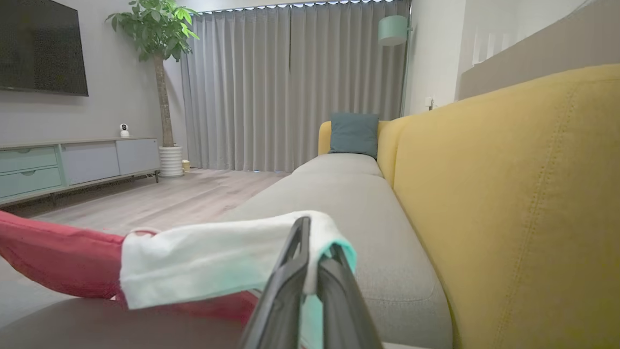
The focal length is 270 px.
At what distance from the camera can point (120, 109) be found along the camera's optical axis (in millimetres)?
2786

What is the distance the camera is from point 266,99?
370.2 centimetres

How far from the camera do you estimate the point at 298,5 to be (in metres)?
3.487

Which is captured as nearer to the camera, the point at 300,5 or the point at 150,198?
the point at 150,198

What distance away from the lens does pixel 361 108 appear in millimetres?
3512

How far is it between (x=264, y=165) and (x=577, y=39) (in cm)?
345.9

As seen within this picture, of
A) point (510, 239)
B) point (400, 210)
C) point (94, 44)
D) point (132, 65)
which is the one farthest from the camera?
point (132, 65)

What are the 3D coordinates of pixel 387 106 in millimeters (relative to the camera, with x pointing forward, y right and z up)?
(3454, 981, 848)

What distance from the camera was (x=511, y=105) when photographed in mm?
393

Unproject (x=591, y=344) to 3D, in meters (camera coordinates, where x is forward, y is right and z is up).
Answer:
(0.286, 0.349, -0.208)

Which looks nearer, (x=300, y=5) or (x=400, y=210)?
(x=400, y=210)

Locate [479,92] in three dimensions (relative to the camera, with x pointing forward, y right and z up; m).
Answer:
(1.242, 0.775, 0.372)

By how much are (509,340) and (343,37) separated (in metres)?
3.668

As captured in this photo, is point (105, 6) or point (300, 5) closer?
point (105, 6)

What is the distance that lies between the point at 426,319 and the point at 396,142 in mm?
1158

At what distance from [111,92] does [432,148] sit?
10.261 ft

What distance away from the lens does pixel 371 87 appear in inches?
136.53

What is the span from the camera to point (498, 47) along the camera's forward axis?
4.709 ft

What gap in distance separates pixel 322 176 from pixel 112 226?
4.535 feet

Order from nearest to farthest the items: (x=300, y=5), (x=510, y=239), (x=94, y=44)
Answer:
(x=510, y=239)
(x=94, y=44)
(x=300, y=5)

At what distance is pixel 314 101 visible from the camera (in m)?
3.604

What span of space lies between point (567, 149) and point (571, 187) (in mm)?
42

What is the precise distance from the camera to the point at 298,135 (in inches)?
145.37
